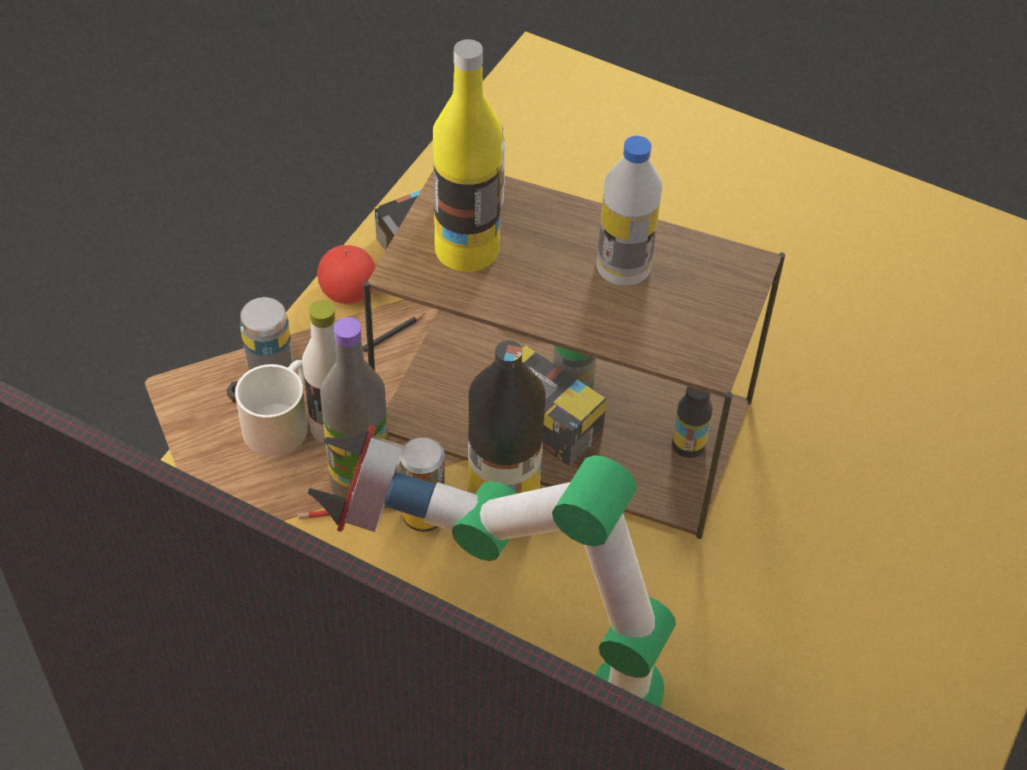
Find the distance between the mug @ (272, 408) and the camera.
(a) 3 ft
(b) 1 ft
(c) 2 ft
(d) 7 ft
d

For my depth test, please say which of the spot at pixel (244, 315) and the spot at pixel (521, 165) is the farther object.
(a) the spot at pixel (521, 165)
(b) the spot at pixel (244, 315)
a

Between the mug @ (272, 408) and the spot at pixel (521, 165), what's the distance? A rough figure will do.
2 ft

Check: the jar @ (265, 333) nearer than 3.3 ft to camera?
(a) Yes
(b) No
b

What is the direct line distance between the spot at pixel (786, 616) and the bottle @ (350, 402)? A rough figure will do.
2 ft

